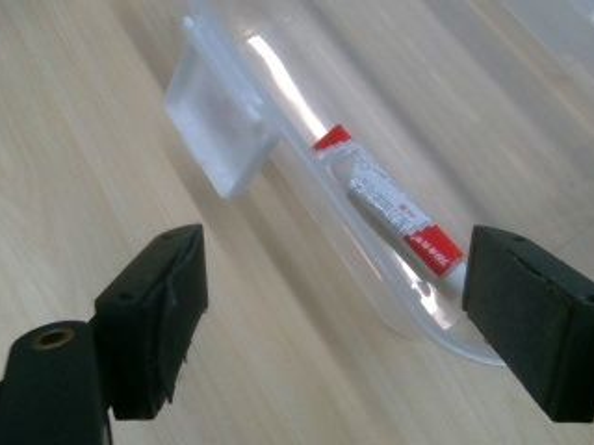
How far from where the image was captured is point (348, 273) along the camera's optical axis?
0.807 ft

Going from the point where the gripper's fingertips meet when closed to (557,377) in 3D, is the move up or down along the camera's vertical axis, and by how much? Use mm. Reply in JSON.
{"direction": "down", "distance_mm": 21}

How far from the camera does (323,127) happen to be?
271mm

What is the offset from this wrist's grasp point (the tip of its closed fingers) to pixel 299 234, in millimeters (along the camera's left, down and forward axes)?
(7, 1, 140)

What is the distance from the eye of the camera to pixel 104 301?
0.216 ft

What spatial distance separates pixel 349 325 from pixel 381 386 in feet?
0.125

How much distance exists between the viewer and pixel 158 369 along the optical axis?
71 millimetres

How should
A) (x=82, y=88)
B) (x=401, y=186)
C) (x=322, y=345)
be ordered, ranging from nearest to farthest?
1. (x=322, y=345)
2. (x=401, y=186)
3. (x=82, y=88)

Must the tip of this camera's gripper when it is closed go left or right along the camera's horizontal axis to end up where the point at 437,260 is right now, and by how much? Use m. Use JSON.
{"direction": "right", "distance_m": 0.069}

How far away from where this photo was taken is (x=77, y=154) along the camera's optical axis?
0.270 meters

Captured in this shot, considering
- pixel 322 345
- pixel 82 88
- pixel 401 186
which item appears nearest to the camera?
pixel 322 345

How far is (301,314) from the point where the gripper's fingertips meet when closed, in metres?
0.137

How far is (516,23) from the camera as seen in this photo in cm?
28.7

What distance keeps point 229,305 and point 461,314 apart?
0.138 m

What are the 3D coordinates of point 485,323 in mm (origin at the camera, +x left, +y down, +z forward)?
(-44, 24, 94)

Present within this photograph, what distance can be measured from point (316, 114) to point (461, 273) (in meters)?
0.138

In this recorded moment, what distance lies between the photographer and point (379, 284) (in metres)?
0.244

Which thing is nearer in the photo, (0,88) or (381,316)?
(381,316)

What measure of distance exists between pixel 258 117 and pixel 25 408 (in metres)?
0.133

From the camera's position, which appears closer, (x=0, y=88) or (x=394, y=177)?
(x=394, y=177)

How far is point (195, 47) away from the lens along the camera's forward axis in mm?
177

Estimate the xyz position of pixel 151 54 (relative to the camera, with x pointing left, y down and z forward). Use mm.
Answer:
(104, -120, 288)

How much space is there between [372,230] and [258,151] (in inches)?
4.08

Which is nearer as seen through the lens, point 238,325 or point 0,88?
point 238,325

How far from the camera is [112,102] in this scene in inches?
10.99

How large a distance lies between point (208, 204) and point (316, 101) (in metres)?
0.101

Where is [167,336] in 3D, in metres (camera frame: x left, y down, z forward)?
(0.024, 0.021, 0.075)
